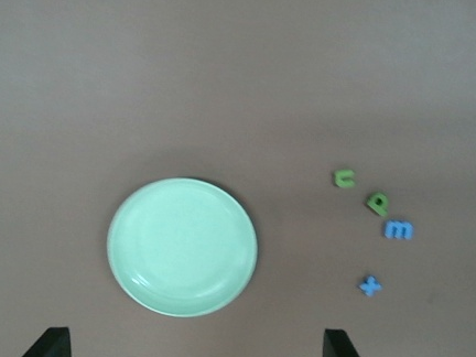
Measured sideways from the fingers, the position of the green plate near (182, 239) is 4.9 cm left.
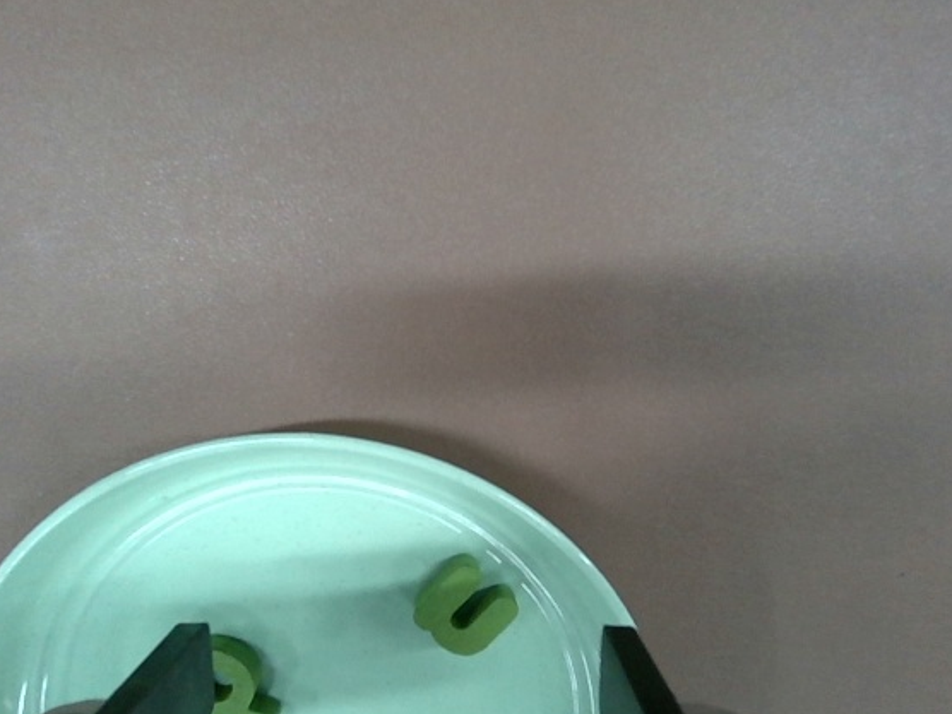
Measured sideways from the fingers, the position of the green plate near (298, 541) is 3.3 cm left.
